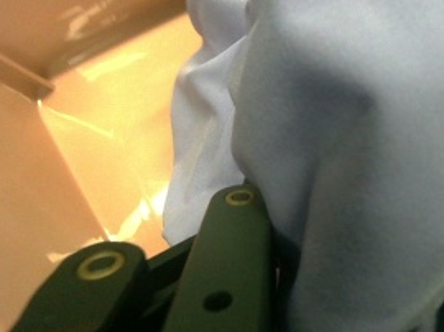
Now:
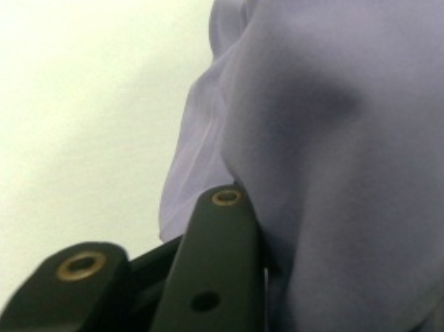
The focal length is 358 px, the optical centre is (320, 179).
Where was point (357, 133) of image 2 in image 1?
moved
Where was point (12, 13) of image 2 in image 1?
out of view
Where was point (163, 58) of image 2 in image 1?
out of view
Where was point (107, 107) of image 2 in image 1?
out of view
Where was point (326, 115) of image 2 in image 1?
moved
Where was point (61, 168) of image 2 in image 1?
out of view
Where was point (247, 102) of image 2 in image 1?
moved
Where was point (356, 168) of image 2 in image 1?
moved
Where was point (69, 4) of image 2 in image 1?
out of view
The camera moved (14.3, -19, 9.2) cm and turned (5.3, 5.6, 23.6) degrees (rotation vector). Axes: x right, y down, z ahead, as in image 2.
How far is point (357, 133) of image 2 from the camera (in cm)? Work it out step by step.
Same point in image 1: it moved, so can't triangulate
Estimated depth ≈ 6.0 cm
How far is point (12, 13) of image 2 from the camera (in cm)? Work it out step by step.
Same point in image 1: out of view, so can't triangulate
Estimated depth ≈ 17.8 cm
